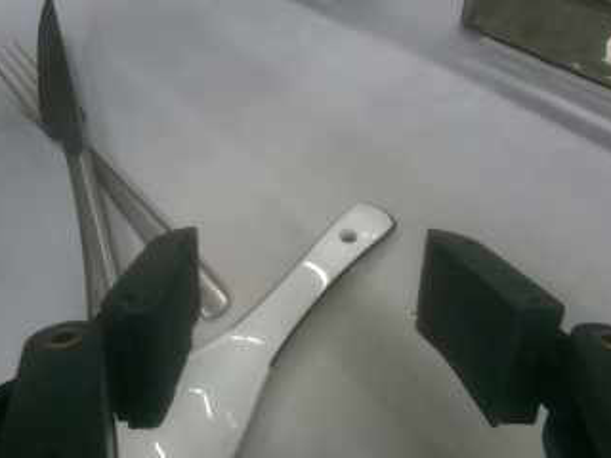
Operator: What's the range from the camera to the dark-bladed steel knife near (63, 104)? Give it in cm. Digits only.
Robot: 19.9
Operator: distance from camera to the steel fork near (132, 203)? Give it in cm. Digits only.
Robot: 17.8
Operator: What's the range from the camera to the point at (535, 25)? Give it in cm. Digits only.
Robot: 17.1
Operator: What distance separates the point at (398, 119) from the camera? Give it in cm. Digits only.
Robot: 18.0
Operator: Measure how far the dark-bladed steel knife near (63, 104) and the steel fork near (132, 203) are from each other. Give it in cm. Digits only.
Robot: 7.2
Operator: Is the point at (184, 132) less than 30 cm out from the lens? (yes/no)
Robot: yes
